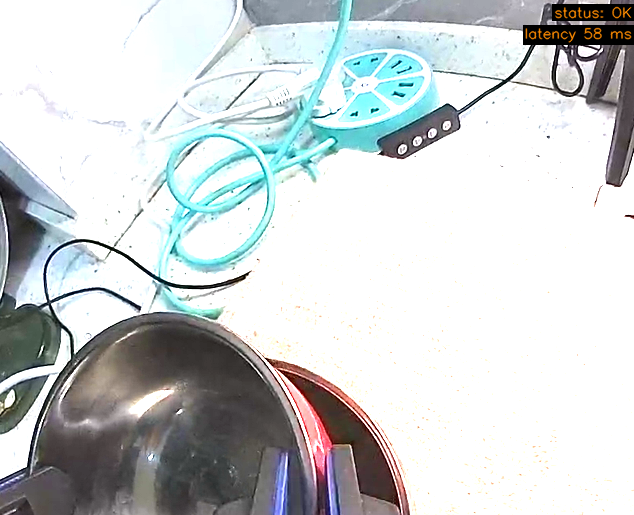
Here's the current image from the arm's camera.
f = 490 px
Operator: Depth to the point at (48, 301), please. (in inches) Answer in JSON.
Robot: {"estimate_in": 16.7}
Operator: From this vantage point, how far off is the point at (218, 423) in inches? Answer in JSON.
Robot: {"estimate_in": 6.3}
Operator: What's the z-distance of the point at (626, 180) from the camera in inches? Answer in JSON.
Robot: {"estimate_in": 11.5}
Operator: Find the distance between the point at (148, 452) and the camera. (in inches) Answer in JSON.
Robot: {"estimate_in": 6.4}
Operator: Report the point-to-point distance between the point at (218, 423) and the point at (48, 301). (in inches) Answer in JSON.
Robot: {"estimate_in": 13.7}
